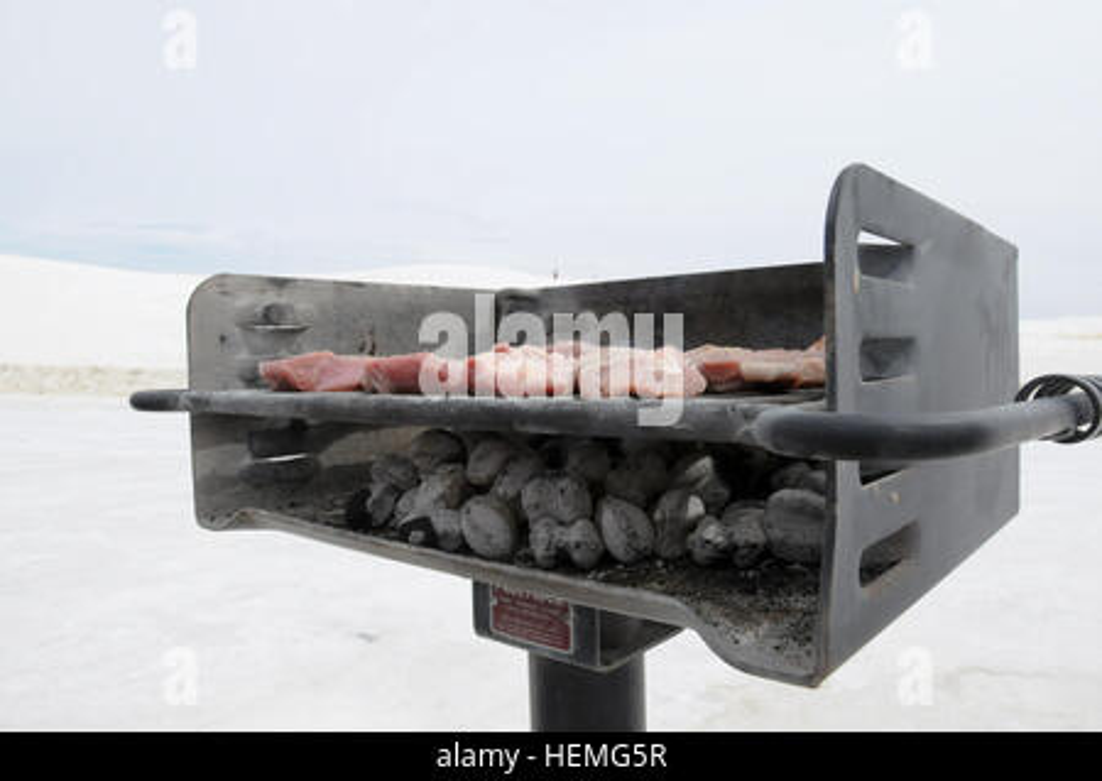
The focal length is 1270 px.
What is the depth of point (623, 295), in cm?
133.0
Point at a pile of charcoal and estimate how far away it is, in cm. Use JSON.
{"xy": [596, 503], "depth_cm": 96.9}
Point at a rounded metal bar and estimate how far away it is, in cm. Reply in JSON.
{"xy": [917, 429], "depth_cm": 66.1}
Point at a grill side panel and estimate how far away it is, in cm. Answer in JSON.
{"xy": [912, 363], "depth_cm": 80.2}
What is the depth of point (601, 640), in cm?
92.4
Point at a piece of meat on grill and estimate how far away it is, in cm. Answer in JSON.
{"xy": [637, 373], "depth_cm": 83.2}
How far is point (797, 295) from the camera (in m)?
1.189
